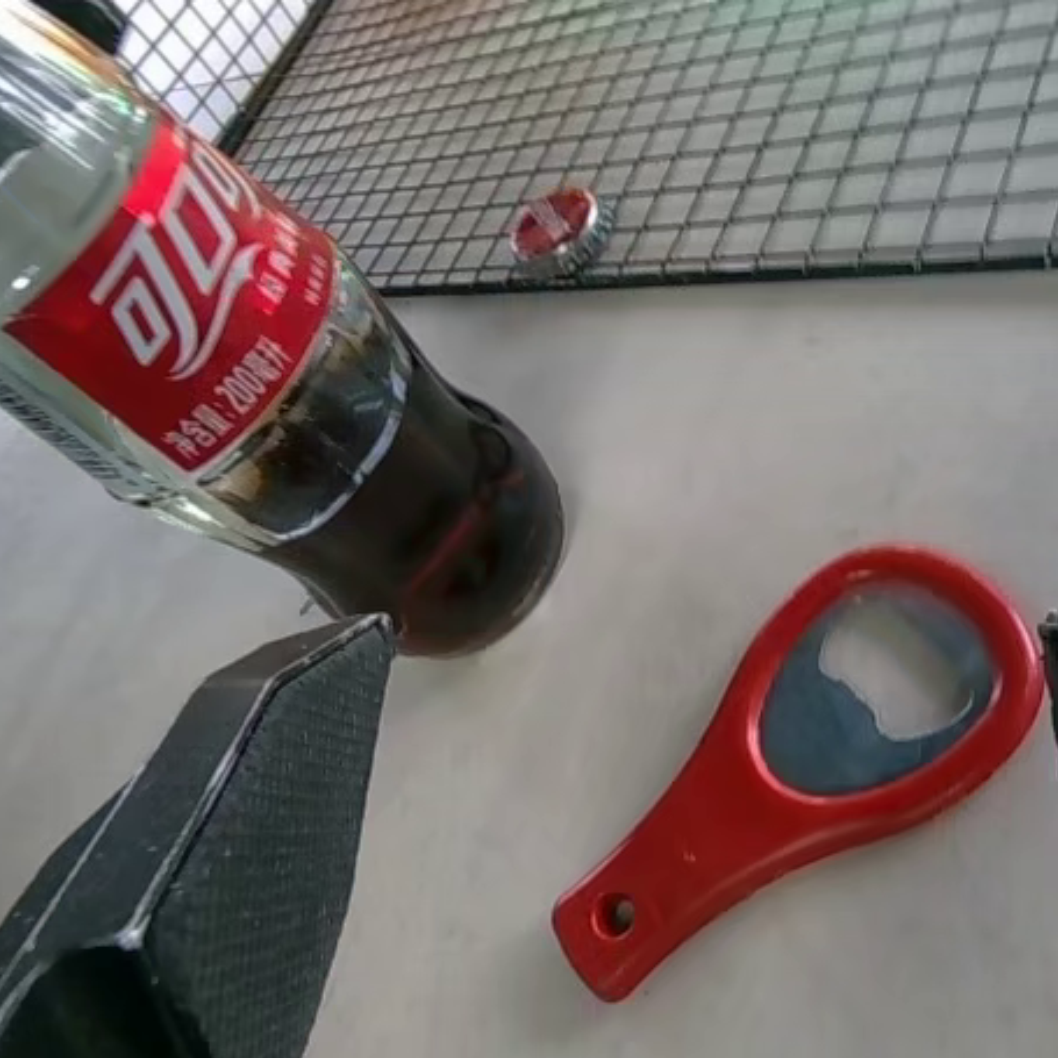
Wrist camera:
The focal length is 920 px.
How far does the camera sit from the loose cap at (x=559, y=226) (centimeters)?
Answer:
It's 23.9 cm away.
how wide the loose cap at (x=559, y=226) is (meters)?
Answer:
0.026 m
